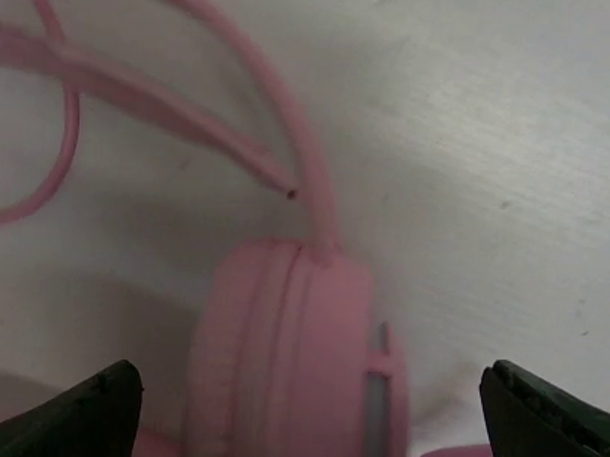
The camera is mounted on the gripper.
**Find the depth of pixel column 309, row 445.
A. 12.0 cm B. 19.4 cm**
A.

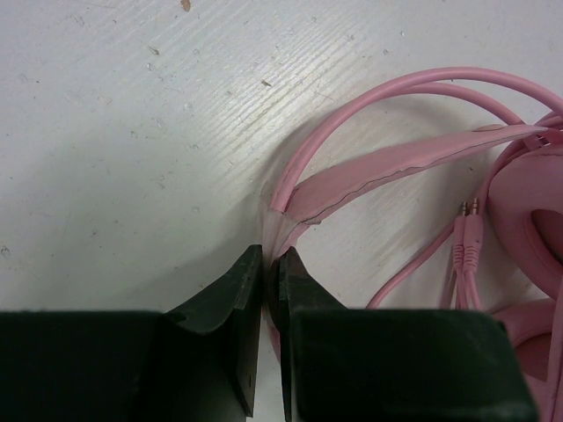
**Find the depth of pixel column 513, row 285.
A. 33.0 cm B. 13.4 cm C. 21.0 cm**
C.

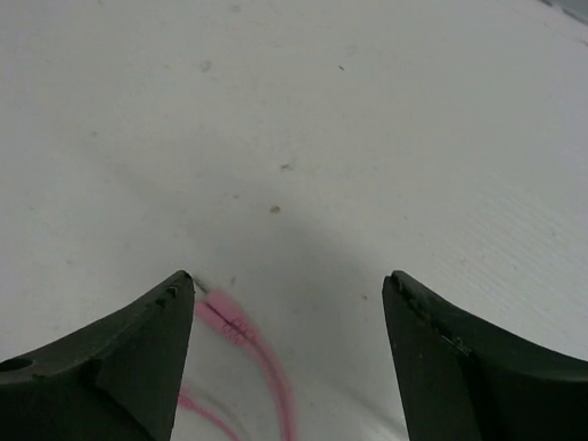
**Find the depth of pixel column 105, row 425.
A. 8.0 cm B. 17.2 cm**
A.

